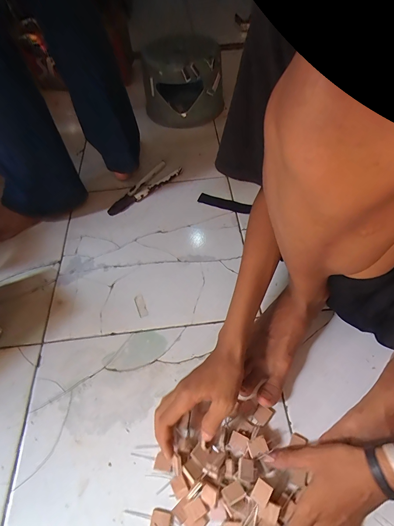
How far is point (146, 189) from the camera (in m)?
0.723
